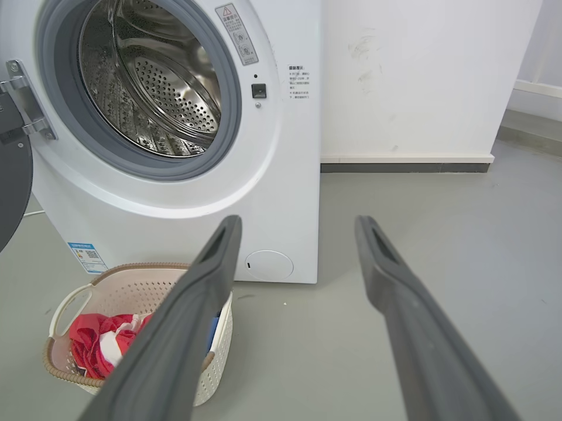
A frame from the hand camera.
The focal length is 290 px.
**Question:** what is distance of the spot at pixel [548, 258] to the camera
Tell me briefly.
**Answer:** 29.3 inches, roughly.

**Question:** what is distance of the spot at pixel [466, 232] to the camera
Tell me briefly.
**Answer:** 33.7 inches, roughly.

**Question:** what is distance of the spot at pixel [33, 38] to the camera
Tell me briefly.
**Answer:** 17.8 inches, roughly.

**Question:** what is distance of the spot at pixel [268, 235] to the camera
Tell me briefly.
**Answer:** 24.5 inches, roughly.

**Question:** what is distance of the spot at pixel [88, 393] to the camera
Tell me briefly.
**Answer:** 22.1 inches, roughly.

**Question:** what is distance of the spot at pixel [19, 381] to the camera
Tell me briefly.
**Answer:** 23.4 inches, roughly.

